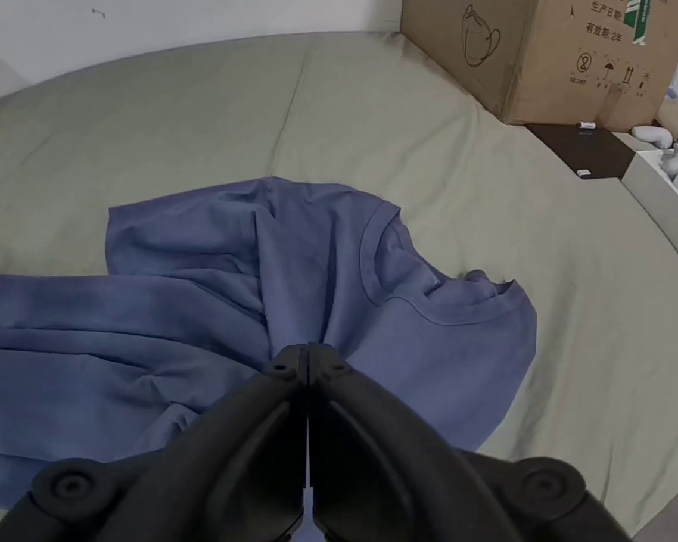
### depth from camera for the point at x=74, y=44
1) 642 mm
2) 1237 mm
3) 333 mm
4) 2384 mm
1

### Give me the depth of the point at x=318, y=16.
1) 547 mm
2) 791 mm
2

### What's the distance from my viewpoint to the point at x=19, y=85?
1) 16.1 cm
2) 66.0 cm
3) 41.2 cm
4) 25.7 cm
2

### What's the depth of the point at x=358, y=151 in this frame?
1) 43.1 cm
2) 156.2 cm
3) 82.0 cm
1

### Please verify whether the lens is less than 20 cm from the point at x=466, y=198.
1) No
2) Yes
1

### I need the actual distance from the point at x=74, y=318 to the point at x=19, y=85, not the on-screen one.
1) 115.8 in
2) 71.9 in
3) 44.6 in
3

